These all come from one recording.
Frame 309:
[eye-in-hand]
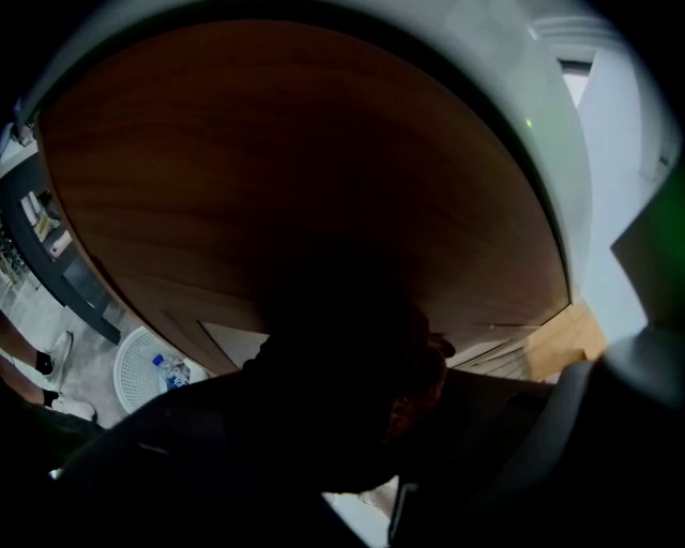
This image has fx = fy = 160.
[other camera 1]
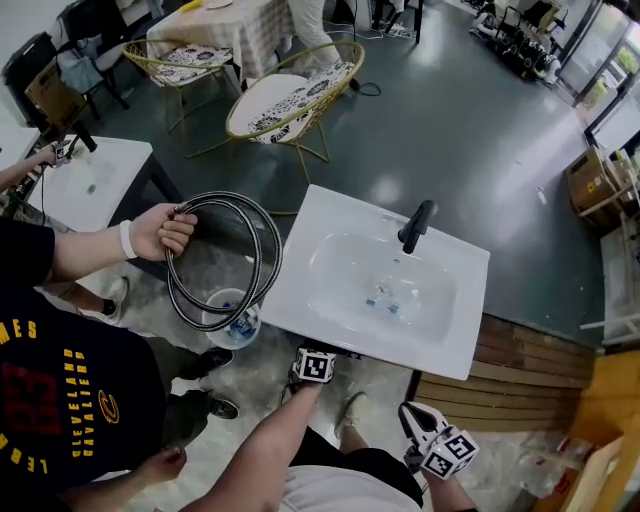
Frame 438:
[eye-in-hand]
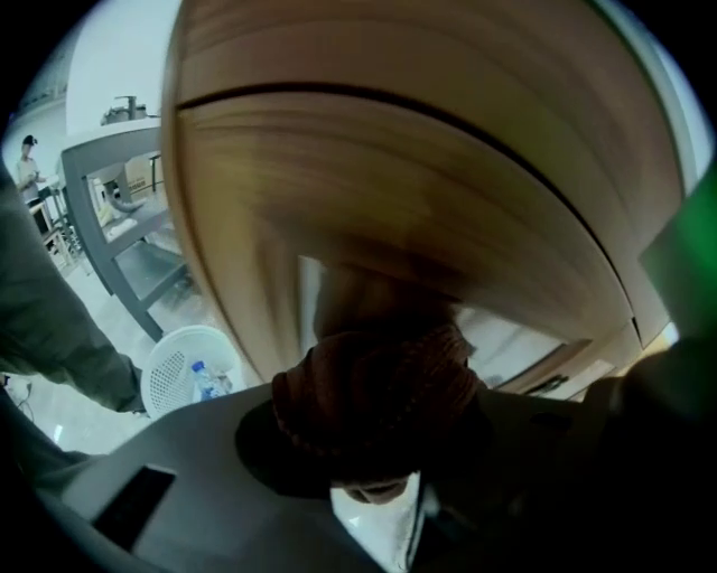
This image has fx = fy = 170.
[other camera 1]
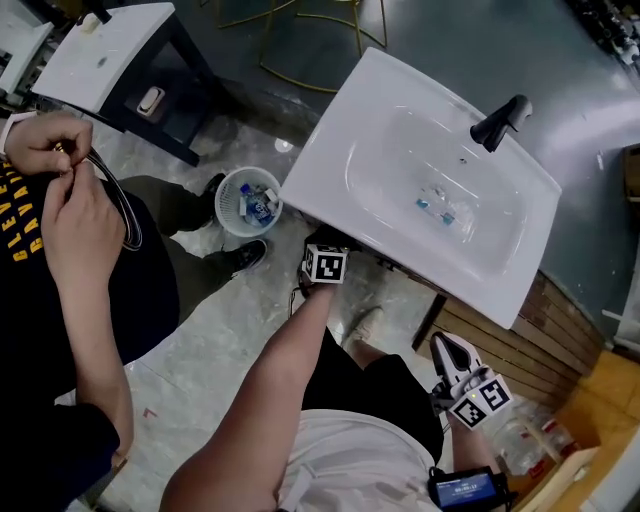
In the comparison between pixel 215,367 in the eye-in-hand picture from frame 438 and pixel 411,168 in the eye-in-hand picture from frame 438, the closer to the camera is pixel 411,168 in the eye-in-hand picture from frame 438.
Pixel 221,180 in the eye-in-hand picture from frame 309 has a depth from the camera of 0.041 meters.
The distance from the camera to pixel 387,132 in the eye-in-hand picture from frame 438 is 0.047 meters.
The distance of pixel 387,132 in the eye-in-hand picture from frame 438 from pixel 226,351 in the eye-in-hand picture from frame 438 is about 0.583 meters.
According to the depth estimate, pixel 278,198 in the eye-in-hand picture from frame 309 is 0.053 meters from the camera.
